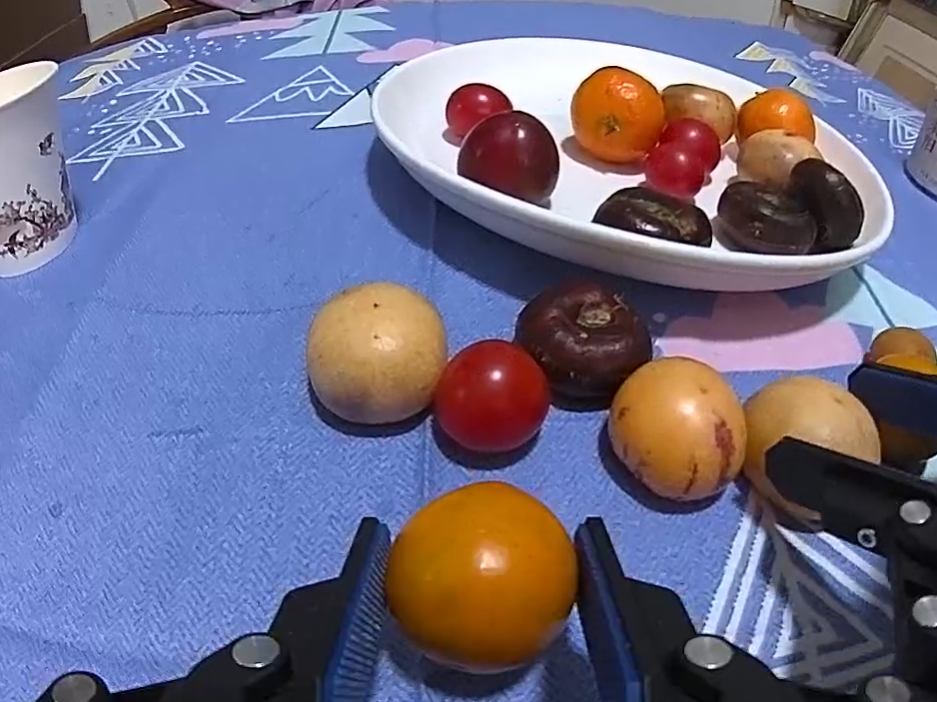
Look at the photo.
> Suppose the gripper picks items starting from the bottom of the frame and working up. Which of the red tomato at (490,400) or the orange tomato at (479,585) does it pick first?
the orange tomato
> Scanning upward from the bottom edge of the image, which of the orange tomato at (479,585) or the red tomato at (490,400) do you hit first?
the orange tomato
